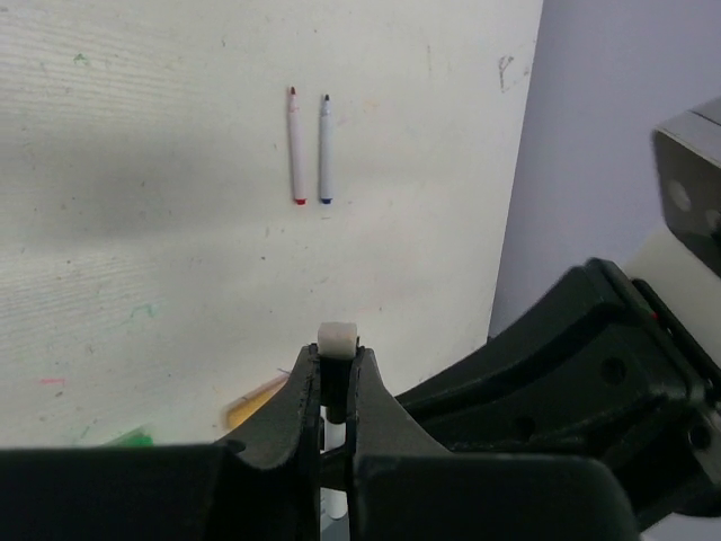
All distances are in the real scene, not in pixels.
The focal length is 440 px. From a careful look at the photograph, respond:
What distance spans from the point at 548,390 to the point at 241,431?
9.9 centimetres

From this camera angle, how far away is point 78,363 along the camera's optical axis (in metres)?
0.264

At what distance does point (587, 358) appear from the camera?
0.433 ft

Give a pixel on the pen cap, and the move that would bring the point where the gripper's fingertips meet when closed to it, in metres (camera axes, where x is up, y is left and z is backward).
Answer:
(336, 339), offset (0.004, 0.001, 0.014)

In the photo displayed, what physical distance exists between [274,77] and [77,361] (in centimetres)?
22.8

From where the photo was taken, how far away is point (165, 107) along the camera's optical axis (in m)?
0.262

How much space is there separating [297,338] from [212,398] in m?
0.091

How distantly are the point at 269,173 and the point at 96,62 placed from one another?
0.129m

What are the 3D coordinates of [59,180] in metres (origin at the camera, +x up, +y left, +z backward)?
(0.050, 0.165, -0.232)

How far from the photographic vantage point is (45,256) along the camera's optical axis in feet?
0.776

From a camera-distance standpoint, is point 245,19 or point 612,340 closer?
point 612,340

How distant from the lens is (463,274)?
2.069ft

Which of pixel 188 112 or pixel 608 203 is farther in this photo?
pixel 608 203

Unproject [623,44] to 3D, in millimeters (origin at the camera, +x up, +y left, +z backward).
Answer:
(313, -349, -592)

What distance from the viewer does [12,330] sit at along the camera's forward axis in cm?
23.5

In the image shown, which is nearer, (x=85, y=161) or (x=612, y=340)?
(x=612, y=340)

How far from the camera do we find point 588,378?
0.425ft

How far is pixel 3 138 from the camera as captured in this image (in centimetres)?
21.1
